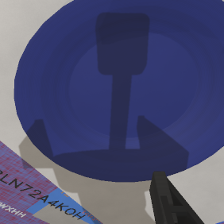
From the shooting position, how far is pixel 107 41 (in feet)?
0.689

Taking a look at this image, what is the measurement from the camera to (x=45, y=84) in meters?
0.219

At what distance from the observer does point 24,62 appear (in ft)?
0.636

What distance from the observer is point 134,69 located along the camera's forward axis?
22.7 centimetres

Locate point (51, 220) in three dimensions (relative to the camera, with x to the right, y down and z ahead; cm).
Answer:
(-7.8, 13.9, 36.3)

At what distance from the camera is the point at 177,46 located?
0.217 meters

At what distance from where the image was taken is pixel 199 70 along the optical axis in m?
0.230

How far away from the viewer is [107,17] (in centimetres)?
19.1

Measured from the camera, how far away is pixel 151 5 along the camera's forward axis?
0.603 feet

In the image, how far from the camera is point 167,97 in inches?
9.71
